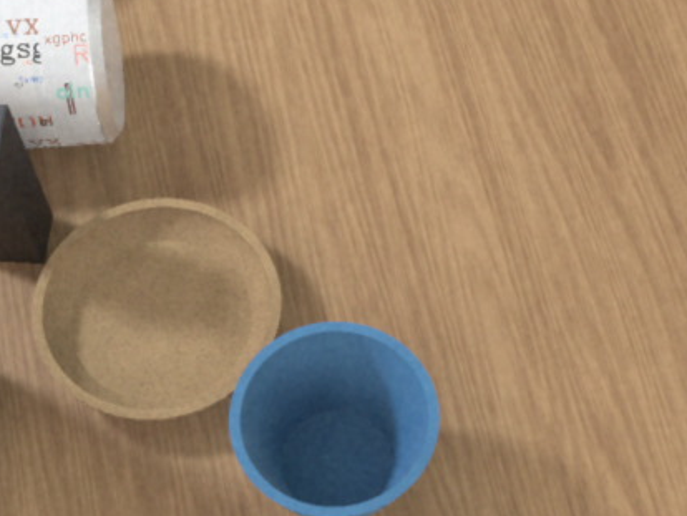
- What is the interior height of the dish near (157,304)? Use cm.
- 1.3 centimetres
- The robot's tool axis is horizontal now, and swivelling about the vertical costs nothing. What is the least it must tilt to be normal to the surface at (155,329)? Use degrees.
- 90°
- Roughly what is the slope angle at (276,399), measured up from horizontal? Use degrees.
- 76°
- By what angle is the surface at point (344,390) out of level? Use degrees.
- 76°
